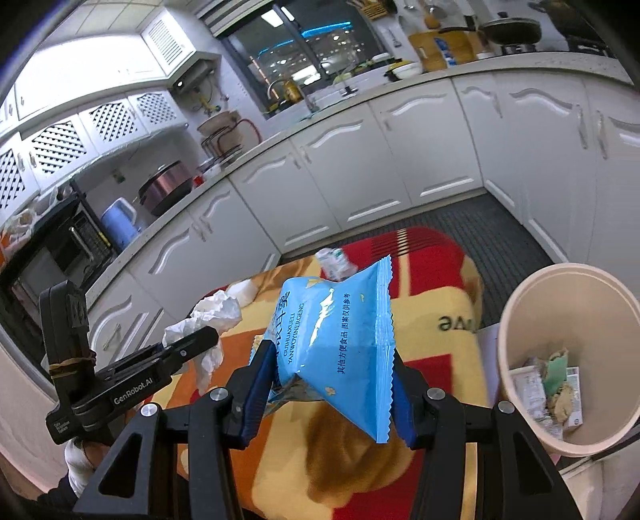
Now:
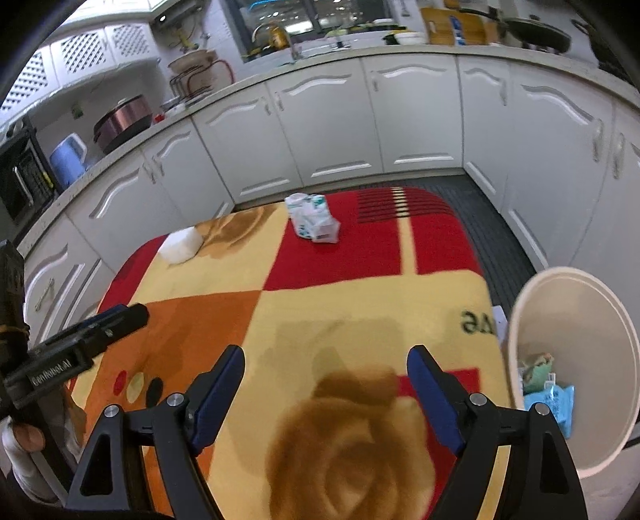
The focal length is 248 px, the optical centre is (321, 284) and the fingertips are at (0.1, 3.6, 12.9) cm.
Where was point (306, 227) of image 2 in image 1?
[333, 273]
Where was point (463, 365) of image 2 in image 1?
[436, 357]
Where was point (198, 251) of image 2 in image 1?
[255, 297]
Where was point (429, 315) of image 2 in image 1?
[415, 323]
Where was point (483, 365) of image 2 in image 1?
[455, 356]
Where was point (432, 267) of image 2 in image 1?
[421, 288]
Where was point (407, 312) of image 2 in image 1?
[399, 323]
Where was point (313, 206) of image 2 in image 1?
[335, 257]
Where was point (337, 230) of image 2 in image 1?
[355, 272]
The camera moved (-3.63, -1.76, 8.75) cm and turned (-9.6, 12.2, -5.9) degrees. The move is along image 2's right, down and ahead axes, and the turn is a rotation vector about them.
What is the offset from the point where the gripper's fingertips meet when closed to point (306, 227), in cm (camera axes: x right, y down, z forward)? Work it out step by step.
In image 1: (333, 273)
Lens distortion: small
With the camera's turn undone = (333, 273) rotated by (9.6, -12.2, 5.9) degrees = (283, 229)
Disparity in x = 283 - 306 = -23 px
Pixels from centre = 283 - 321 = -38 px
Depth = (focal length * move right - pixels from centre * move ahead) / disparity = (248 * (-3.63) - (-38) * 8.75) / (-23) = (-900.24 - (-332.5)) / (-23) = -567.74 / (-23) = 24.7 cm
Right of the camera ~ -1.6 cm
Down from the camera ~ -5.8 cm
From the fingertips = (right, down, depth) - fingertips = (-1.6, -5.8, 24.7) - (0.1, 3.6, 12.9) = (-1.7, -9.4, 11.8) cm
If I closed now, would that point be between the fingertips? no
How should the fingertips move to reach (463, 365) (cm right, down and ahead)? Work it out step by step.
In image 1: (436, 357)
Lens distortion: too large to triangulate
Estimated depth ~ 13.4 cm
Right of the camera ~ 9.1 cm
Down from the camera ~ 5.2 cm
From the fingertips = (right, down, depth) - fingertips = (9.1, 5.2, 13.4) - (0.1, 3.6, 12.9) = (9.0, 1.6, 0.5) cm
If I closed now, would that point be between the fingertips? no
